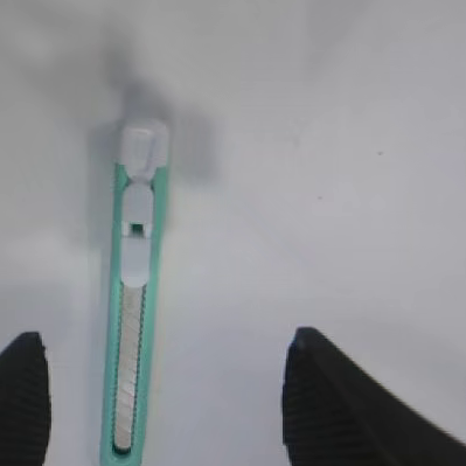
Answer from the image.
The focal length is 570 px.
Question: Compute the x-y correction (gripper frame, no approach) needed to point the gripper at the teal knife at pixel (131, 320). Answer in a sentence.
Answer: It's 0.9 cm to the left and 3.4 cm down in the gripper's frame.

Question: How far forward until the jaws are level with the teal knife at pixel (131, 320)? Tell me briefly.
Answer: Around 6.1 cm forward.

